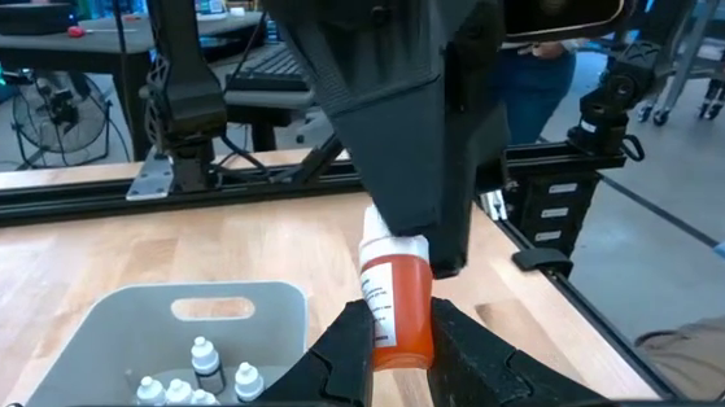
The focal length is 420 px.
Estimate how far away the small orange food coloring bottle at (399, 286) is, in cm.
9.7
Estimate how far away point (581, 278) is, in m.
1.713
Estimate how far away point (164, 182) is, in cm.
55.5
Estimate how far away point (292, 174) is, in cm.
56.7
